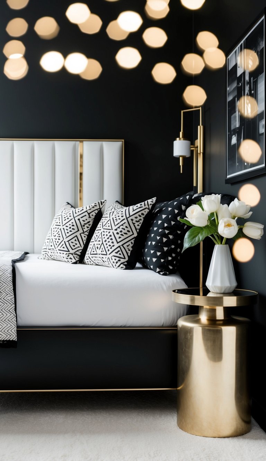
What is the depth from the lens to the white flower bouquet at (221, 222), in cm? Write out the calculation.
Opposite edges: (183, 239), (263, 227)
True size across the line of sight ≈ 35.6 cm
Size in pixels = √((263 - 183)² + (239 - 227)²) = 81 px
Focal length ≈ 420 px
Depth = focal length × true size / size in pixels = 420 × 35.6 / 81 = 184.6 cm
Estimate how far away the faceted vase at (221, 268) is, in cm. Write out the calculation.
Opposite edges: (221, 244), (221, 293)
True size across the line of sight ≈ 21.7 cm
Size in pixels = 293 - 244 = 49 px
Depth = focal length × true size / size in pixels = 420 × 21.7 / 49 = 186.0 cm
